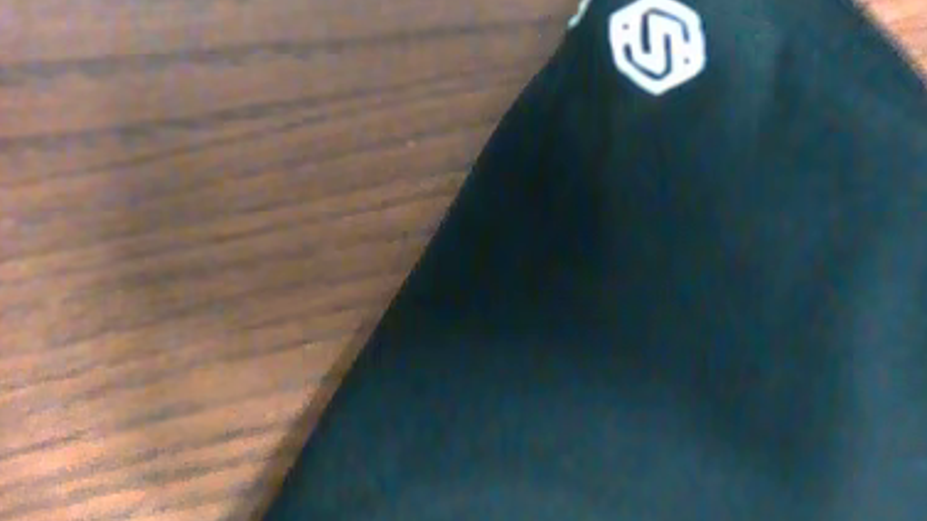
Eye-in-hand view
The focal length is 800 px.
**Question:** Where, left or right, would the white logo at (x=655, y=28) be in a top-bottom flipped copy of the picture?
**Answer:** Right.

**Question:** Would panning the wrist camera slightly right bring the white logo nearer the image centre?
**Answer:** Yes.

